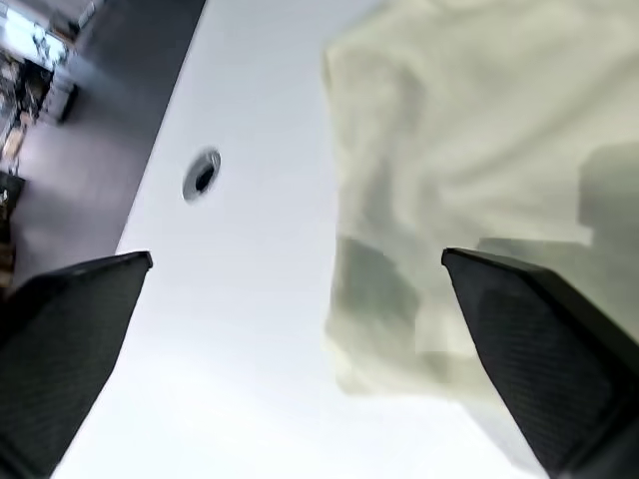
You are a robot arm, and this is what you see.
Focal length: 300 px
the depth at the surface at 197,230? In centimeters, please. Roughly 31.0 centimeters from the viewpoint.
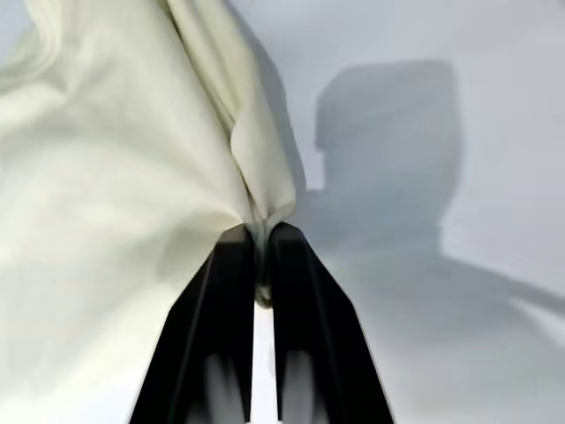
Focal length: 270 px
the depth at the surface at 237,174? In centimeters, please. Roughly 9.8 centimeters from the viewpoint.
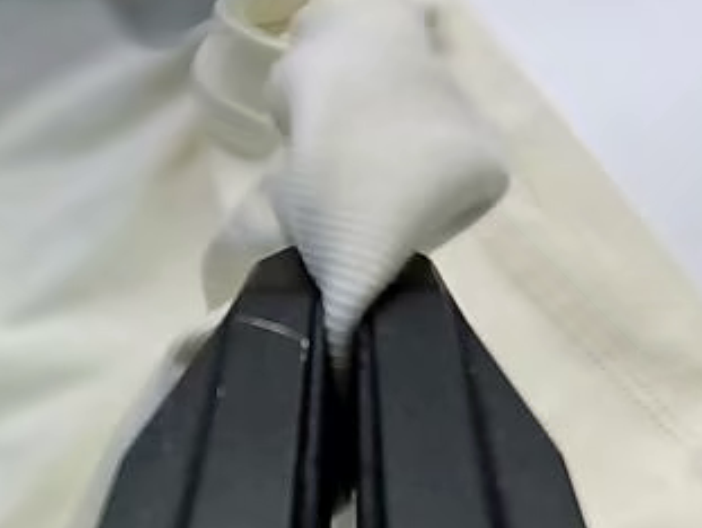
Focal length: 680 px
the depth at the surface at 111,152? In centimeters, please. Roughly 19.7 centimeters from the viewpoint.
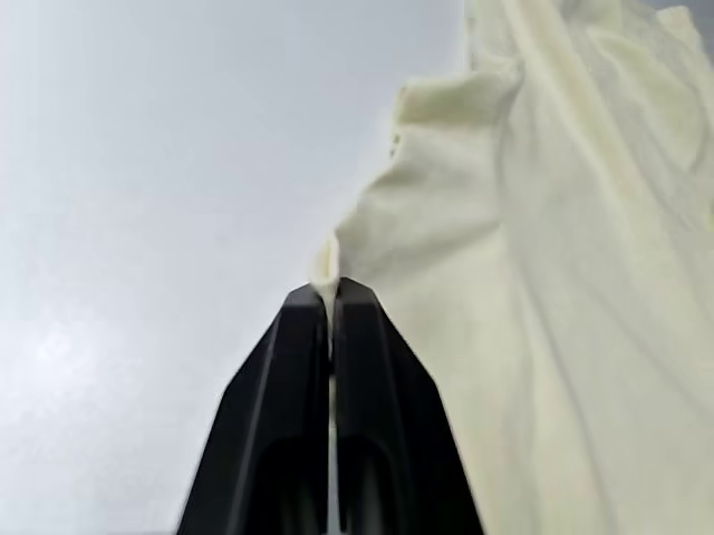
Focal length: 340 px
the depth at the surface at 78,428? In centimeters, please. Roughly 9.2 centimeters from the viewpoint.
